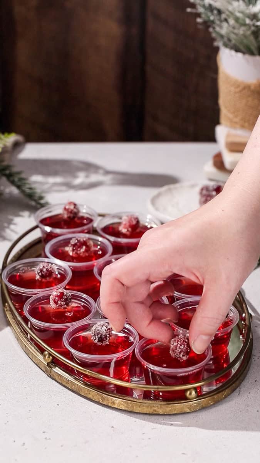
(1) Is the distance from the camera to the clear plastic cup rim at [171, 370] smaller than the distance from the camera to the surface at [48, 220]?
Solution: Yes
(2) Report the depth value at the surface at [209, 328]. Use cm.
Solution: The camera is 72.7 centimeters from the surface at [209, 328].
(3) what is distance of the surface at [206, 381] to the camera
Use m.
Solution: 0.729 meters from the camera.
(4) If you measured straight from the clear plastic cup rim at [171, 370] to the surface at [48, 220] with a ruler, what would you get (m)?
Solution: ~0.353 meters
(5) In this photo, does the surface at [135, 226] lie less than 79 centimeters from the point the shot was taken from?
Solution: No
